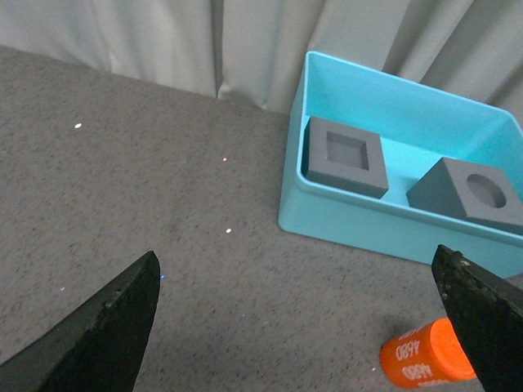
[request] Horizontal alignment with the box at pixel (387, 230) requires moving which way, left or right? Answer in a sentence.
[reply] That's right.
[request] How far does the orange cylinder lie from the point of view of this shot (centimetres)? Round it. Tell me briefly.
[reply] Roughly 26 centimeters.
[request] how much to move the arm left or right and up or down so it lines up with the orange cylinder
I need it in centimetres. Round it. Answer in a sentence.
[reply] Move the gripper 12 centimeters to the right and 17 centimeters down.
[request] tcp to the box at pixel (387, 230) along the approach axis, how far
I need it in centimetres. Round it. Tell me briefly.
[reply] Something like 20 centimeters.
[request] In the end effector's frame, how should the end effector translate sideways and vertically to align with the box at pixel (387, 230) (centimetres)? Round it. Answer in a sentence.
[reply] The in-plane displacement from the gripper axis to the box at pixel (387, 230) amounts to 12 centimeters to the right and 13 centimeters down.
